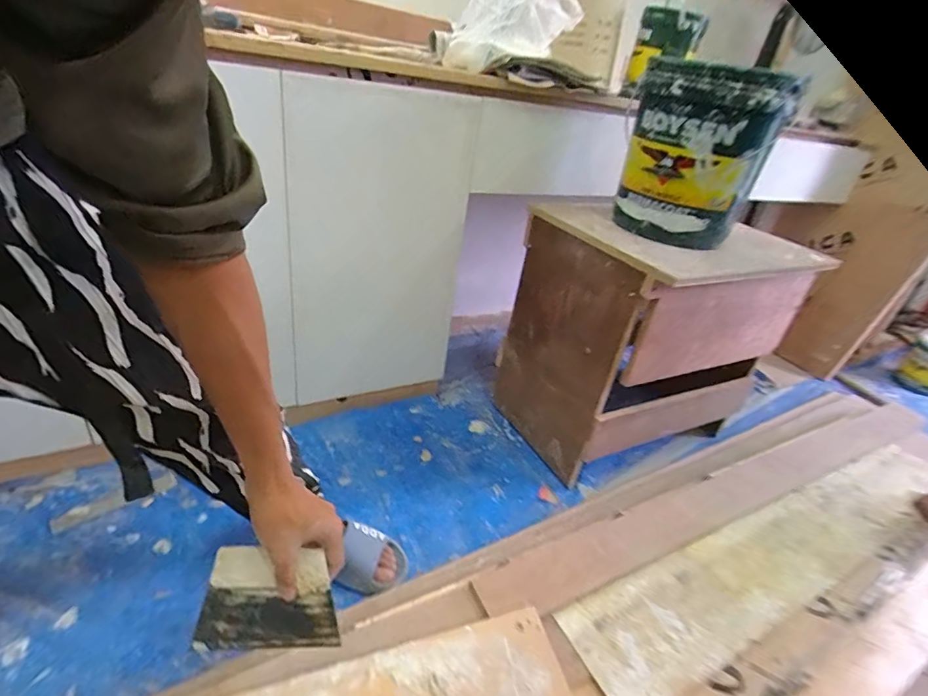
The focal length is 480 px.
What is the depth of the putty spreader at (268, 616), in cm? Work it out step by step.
Edges: (192, 637), (340, 637)
Physical size ≈ 15.1 cm
Size in the image = 340 − 192 = 148 px
Depth = focal length × physical size / size in the image = 480 × 15.1 / 148 = 49.0 cm
